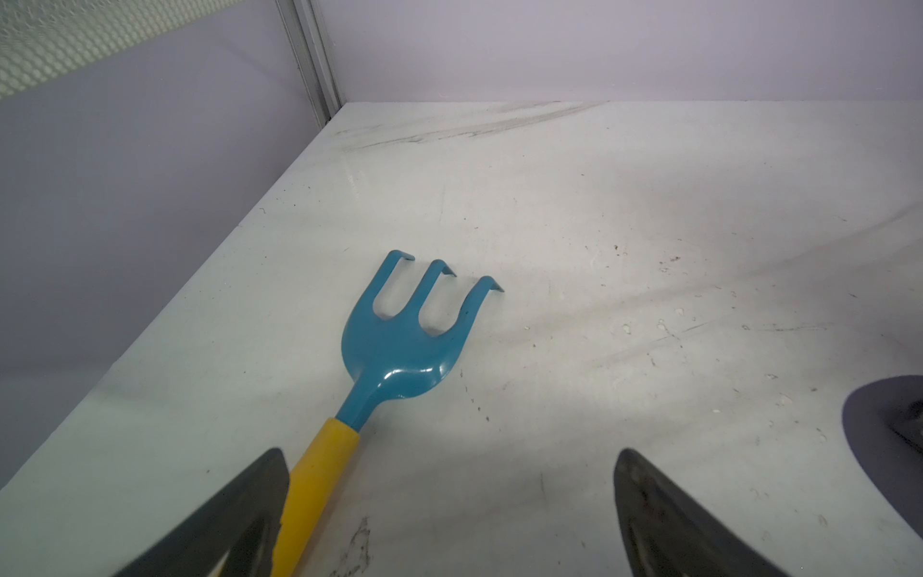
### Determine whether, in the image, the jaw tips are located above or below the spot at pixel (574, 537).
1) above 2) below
1

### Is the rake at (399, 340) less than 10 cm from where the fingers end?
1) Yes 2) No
1

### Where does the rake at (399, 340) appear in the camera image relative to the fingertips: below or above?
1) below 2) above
2

